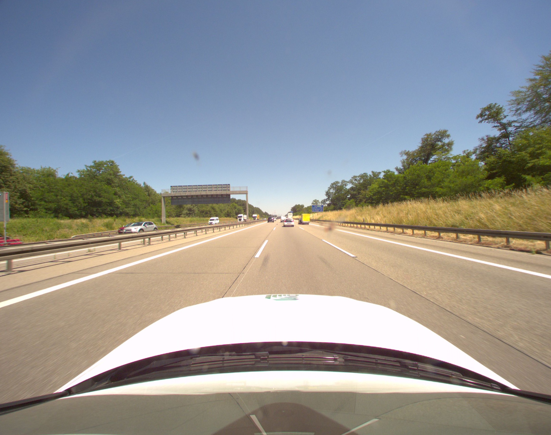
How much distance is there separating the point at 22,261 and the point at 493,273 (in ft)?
50.5

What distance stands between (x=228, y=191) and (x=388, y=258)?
44.3 metres

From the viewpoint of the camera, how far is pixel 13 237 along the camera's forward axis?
67.1 ft

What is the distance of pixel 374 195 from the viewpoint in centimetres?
4903

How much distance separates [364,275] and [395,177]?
39744 millimetres

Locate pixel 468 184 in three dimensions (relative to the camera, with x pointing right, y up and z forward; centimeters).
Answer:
(2268, 380, 2471)

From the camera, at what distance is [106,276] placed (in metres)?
5.32

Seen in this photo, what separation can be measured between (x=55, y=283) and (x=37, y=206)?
43.8 meters

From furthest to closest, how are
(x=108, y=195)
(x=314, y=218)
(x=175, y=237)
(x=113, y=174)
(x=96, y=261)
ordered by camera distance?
1. (x=314, y=218)
2. (x=113, y=174)
3. (x=108, y=195)
4. (x=175, y=237)
5. (x=96, y=261)

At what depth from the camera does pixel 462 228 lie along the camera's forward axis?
11.7 m

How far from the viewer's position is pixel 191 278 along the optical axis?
198 inches

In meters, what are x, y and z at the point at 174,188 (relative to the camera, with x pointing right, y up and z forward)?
(-25.14, 6.65, 49.34)

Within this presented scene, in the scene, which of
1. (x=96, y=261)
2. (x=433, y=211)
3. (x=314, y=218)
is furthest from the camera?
(x=314, y=218)

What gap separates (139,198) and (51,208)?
18165mm

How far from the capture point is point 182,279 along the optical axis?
16.3 feet

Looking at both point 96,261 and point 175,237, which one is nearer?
point 96,261

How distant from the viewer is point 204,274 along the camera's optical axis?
5422 millimetres

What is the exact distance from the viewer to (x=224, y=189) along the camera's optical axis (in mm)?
49207

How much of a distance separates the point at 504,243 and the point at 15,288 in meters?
17.1

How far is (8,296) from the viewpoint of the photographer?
13.1 feet

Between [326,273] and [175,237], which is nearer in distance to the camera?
[326,273]

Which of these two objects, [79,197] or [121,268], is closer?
[121,268]

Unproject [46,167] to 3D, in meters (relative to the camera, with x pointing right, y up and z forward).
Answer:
(-50.69, 10.49, 44.89)
